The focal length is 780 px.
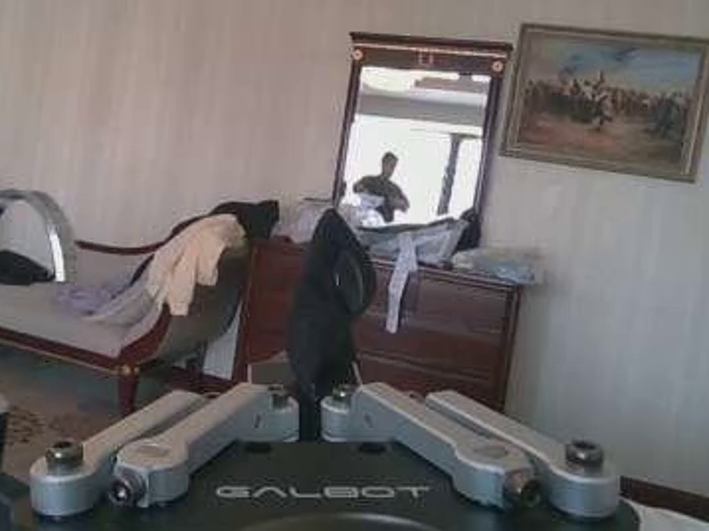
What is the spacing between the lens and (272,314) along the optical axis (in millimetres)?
3428

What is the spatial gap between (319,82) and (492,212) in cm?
105.7

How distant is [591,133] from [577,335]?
2.955ft

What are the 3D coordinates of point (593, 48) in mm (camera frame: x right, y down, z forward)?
(1053, -968, 3515)

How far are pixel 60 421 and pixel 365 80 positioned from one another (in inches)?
82.17

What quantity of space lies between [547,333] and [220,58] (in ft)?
6.923

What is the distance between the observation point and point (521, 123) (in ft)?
11.839

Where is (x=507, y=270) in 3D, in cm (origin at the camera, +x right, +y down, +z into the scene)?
(60.4, 1.3, 320.8)

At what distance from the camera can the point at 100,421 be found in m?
3.302

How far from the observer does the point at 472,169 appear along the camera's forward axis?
364.1 cm

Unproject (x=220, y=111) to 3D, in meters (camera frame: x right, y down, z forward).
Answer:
(-0.700, -0.806, 3.976)

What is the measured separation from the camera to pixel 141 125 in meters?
4.096

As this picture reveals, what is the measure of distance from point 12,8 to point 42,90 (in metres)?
0.549

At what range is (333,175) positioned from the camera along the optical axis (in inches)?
151.57

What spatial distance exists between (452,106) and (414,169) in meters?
0.341

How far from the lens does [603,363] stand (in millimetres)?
3614

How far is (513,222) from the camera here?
3662 mm

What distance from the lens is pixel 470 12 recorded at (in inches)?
143.56
